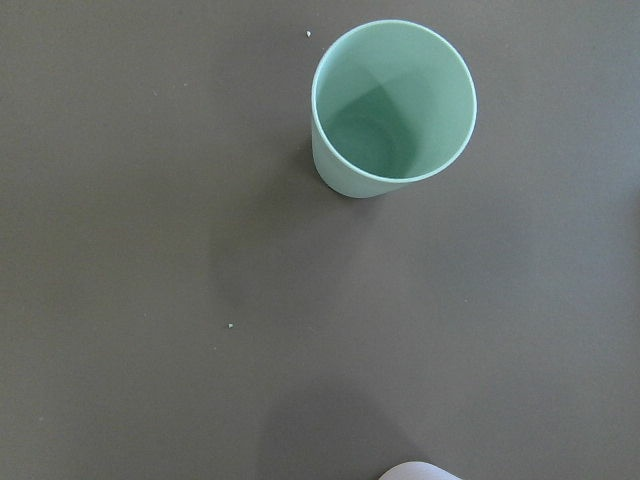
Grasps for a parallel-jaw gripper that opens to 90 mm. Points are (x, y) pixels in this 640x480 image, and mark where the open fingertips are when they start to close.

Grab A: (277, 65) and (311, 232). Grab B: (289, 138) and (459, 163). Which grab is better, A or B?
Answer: B

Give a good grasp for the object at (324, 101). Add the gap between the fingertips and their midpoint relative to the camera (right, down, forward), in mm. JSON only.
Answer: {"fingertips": [[306, 72], [450, 175]], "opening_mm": 90, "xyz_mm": [30, -60, 237]}

